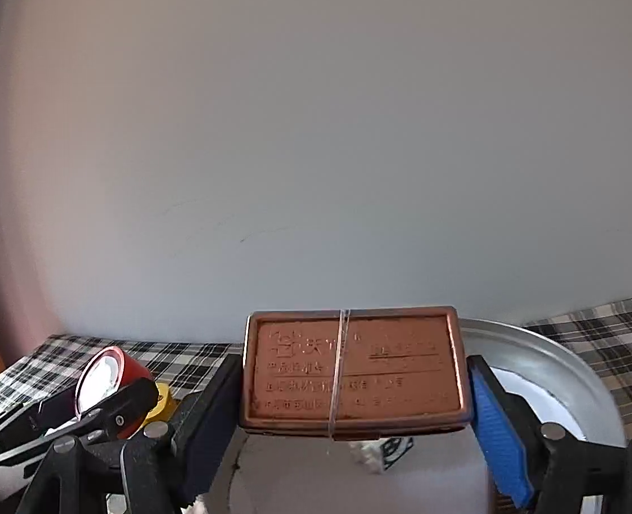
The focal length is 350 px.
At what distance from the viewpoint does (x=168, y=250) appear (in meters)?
0.450

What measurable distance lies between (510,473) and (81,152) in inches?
24.26

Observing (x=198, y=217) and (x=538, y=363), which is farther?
(x=198, y=217)

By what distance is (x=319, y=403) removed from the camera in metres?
0.097

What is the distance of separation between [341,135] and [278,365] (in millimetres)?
303

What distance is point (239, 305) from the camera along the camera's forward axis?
445 millimetres

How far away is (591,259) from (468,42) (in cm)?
29.6

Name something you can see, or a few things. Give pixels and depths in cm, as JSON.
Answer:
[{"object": "copper box", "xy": [353, 374], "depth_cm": 10.1}]

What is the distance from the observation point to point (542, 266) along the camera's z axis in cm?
34.5

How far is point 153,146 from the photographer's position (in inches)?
16.28

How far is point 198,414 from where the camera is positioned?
0.081 m

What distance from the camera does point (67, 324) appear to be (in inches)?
22.07

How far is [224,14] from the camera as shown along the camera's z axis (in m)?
0.339

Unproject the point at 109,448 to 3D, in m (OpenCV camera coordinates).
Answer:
(-0.056, 0.049, 0.069)

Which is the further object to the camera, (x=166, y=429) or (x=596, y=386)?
(x=596, y=386)

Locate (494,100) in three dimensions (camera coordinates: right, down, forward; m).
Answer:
(0.186, -0.169, 0.307)

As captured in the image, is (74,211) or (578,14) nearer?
(578,14)

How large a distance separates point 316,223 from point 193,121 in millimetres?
202
